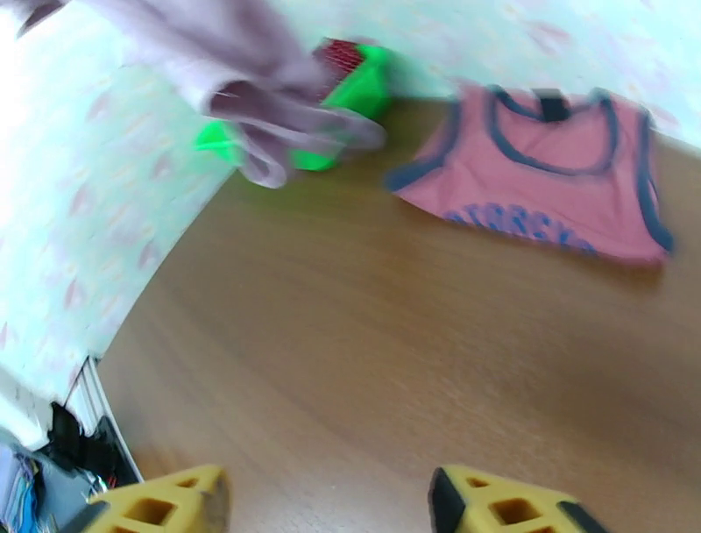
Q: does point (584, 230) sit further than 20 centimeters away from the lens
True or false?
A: True.
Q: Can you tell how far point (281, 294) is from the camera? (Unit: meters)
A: ~0.434 meters.
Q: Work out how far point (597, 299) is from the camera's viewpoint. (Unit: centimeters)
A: ~25.6 centimeters.
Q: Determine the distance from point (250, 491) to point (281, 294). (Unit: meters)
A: ~0.226 meters.
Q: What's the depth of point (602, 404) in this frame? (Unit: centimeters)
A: ~21.3 centimeters.
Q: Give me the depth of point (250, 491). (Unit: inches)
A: ~12.3 inches.
